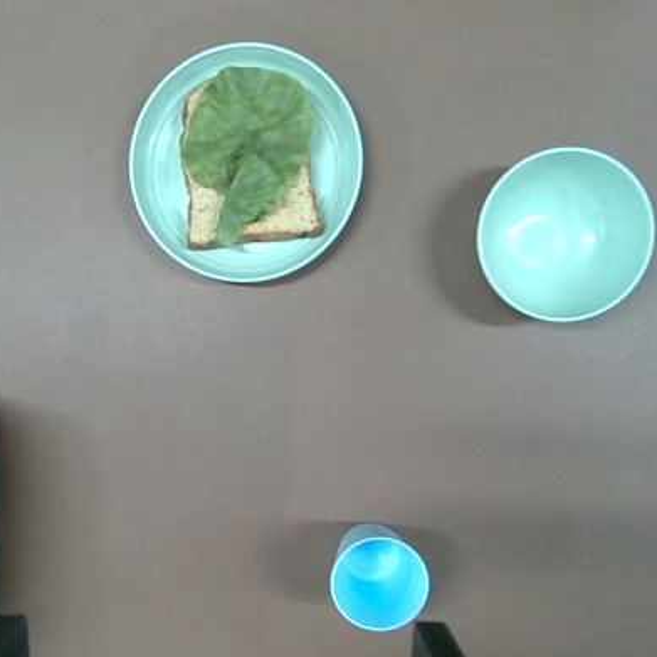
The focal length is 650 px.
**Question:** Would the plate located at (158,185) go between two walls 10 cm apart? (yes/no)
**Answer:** No.

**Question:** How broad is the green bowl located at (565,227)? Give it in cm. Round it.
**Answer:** Around 13 cm.

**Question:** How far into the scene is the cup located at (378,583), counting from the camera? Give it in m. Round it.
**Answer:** Around 0.59 m.

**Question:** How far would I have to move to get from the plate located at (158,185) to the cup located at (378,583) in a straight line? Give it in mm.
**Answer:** Around 406 mm.

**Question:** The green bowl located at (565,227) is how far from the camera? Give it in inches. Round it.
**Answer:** Around 21 in.

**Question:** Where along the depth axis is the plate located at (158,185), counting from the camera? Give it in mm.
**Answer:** Around 573 mm.

